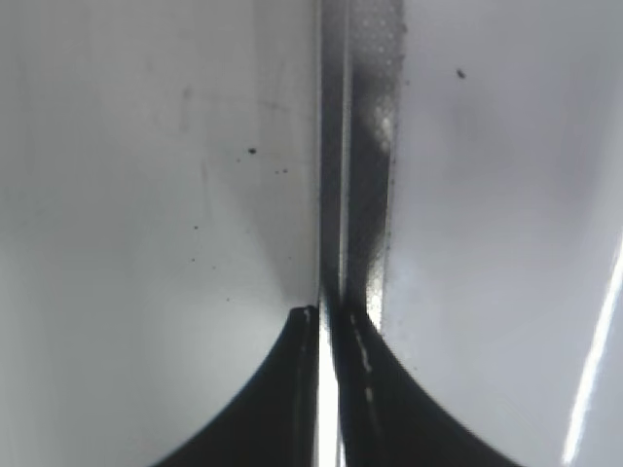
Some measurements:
Operator: Which is the more distant of the spot at (508, 151) and the spot at (59, 408)?
Robot: The spot at (59, 408).
Operator: what's the real distance the spot at (587, 266) to the spot at (106, 94)
Robot: 118 mm.
Operator: Find the distance between the spot at (106, 94) and the camera.
Robot: 105 mm.
Operator: Along the viewing direction, how far away is the spot at (441, 218)?
Robot: 113 mm.
Operator: How far is the spot at (59, 408) to the spot at (206, 20)?
Robot: 118 mm.
Operator: Tell me how far into the scene the spot at (587, 266) sits, measured from the camera.
Robot: 117 mm.
Operator: At what distance from the camera does the spot at (206, 20) appear?
Robot: 98 mm.
